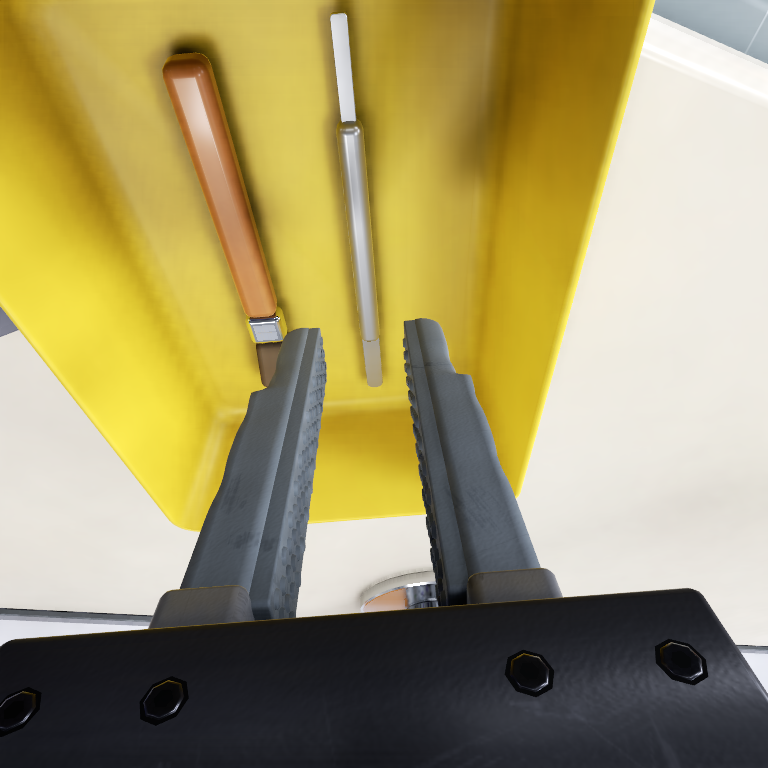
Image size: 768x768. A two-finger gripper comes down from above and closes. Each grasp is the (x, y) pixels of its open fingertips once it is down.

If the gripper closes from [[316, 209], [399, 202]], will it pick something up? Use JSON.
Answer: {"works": true}

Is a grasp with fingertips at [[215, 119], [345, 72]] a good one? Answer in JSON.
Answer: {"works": false, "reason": "finger_hits_object"}

